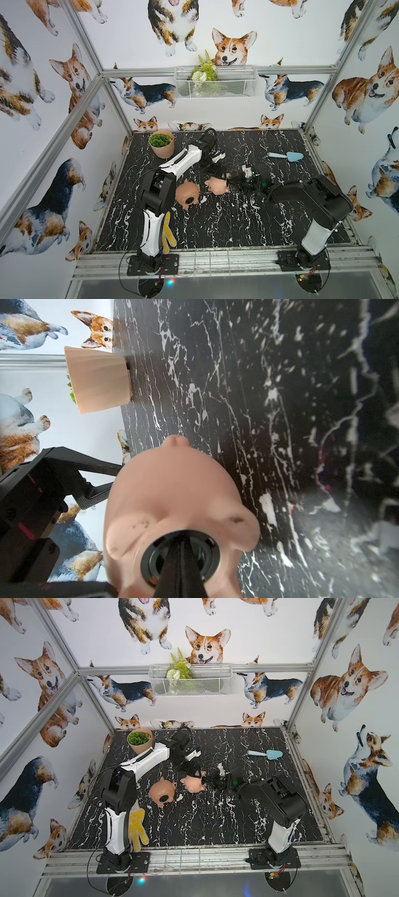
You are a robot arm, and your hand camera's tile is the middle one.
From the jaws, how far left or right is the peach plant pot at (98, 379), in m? left: 0.180 m
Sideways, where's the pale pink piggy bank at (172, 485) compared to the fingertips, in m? left: 0.006 m
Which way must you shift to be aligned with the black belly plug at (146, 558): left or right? left
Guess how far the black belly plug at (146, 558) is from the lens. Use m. 0.082 m
